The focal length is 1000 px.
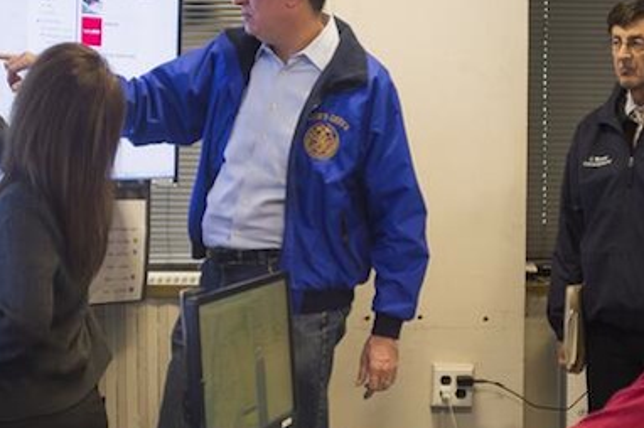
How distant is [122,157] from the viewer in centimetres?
279

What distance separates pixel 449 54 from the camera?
9.78 ft

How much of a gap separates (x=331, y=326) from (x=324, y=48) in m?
0.69

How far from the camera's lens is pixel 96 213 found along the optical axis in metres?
2.01

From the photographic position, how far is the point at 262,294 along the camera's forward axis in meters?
1.75

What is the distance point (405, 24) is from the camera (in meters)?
2.97

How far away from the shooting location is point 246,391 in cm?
171

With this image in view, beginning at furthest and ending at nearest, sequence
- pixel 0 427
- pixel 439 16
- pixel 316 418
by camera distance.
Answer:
pixel 439 16 > pixel 316 418 > pixel 0 427

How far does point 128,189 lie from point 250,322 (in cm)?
126

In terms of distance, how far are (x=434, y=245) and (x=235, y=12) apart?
988mm

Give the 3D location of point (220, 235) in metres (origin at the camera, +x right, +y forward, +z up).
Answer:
(-0.25, 2.49, -0.05)

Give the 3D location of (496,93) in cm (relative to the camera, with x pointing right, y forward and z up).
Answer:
(52, 300, 36)

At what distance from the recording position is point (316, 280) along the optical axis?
8.06 ft

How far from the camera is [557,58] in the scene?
3.38 metres

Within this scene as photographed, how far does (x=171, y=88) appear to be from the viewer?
8.55 ft

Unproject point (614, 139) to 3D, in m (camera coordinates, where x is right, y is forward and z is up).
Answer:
(0.84, 2.89, 0.22)

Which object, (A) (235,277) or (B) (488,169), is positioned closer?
(A) (235,277)

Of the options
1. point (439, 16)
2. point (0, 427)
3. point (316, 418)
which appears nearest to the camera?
point (0, 427)

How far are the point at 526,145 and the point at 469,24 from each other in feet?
1.40

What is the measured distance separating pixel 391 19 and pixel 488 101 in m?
0.38

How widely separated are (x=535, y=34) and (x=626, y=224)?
2.82ft

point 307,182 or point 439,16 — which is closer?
point 307,182

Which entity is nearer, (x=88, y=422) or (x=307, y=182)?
(x=88, y=422)
